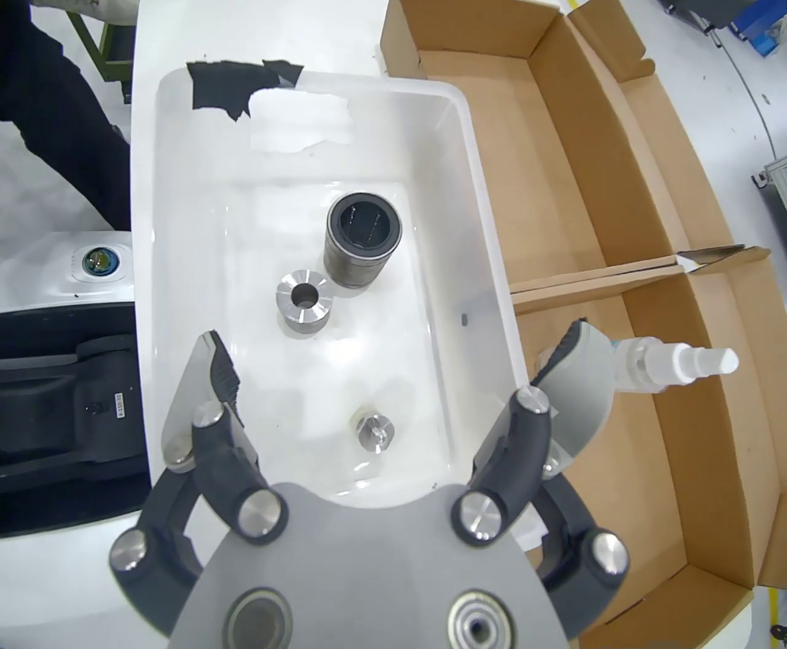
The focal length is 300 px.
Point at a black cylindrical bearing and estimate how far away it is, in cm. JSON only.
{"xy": [364, 228], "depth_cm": 22.8}
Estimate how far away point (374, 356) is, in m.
0.250
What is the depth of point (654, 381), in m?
0.184
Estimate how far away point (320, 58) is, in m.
0.305
